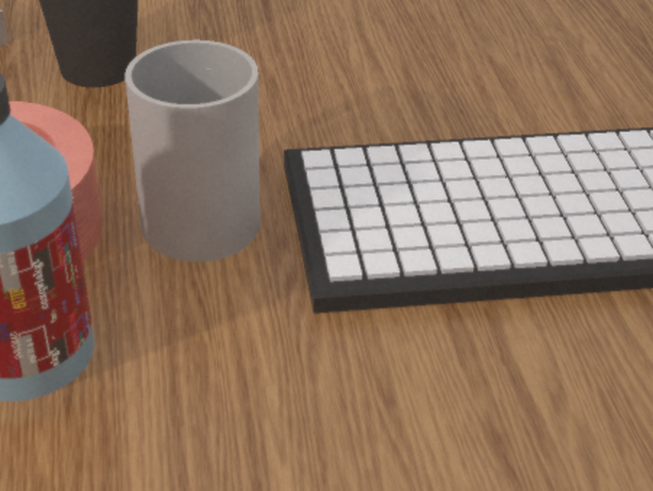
Is the mug near (196, 148) at less than 0.4 m from the camera? Return JSON.

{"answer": false}

Can you tell if the spot at (445, 286) is more than 0.7 m away from the camera? Return JSON.

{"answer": false}

How far is the mug near (196, 148) from the spot at (313, 401) (metres)? Return JSON.

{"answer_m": 0.135}

